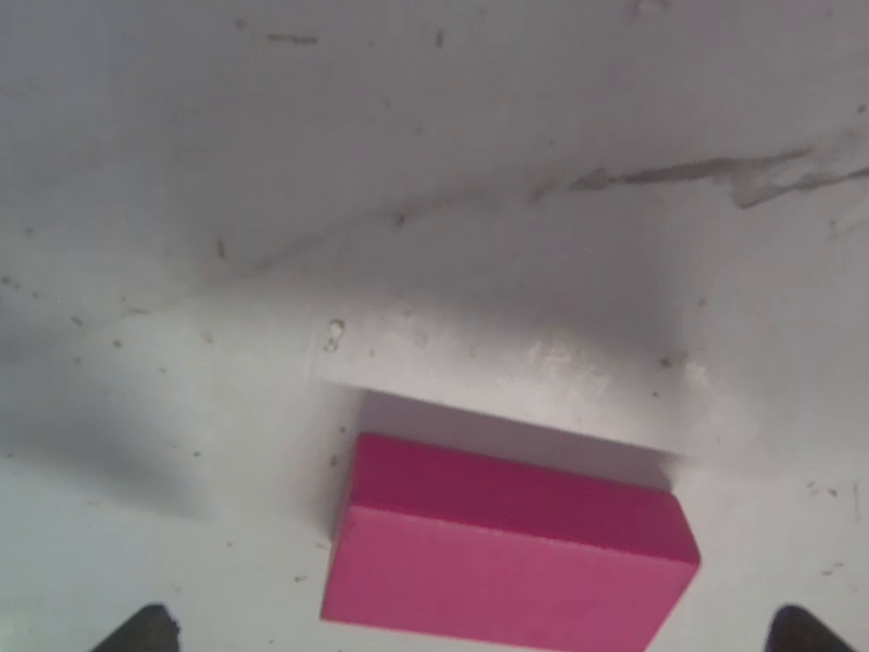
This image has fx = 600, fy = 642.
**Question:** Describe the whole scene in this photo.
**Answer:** A pink rectangular block rests on a pale grey, scuffed surface, near the bottom of the view. Dark tips, likely the gripper's, show at the two bottom corners. Soft shadows and a faint glare fall across the surface.

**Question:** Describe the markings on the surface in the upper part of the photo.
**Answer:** Dark streaks and small specks

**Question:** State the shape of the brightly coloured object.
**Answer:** It is a rectangular box shape with straight edges.

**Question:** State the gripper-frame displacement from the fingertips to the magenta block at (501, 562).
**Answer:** 0.3 cm right, 0.9 cm up and 0.6 cm forward.

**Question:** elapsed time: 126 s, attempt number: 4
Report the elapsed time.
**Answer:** The elapsed time is 126 s.

